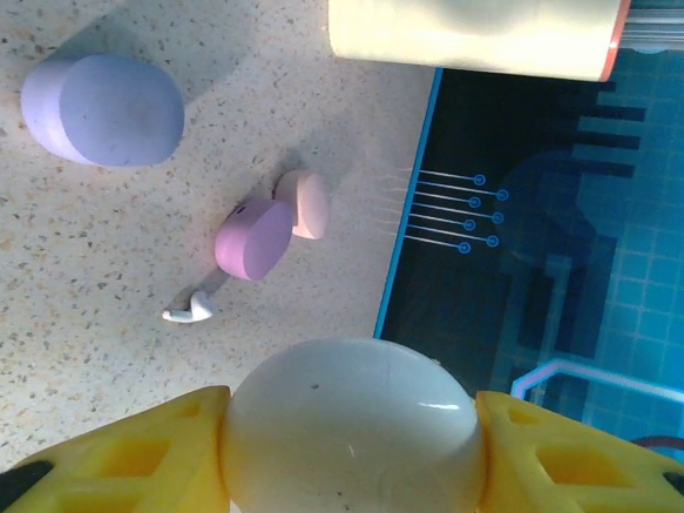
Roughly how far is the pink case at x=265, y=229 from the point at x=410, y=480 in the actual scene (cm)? Approximately 22.9 cm.
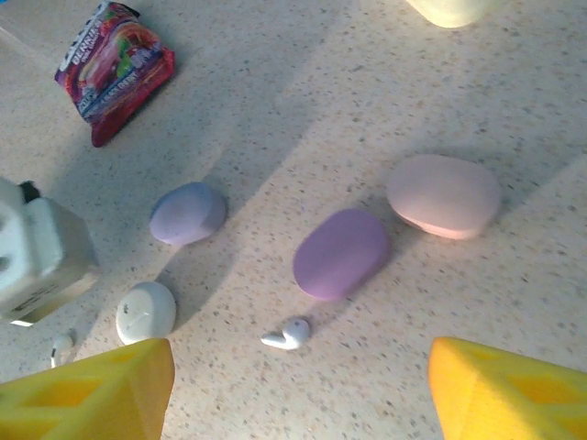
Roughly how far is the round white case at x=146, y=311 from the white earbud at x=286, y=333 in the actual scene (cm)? Approximately 10.8 cm.
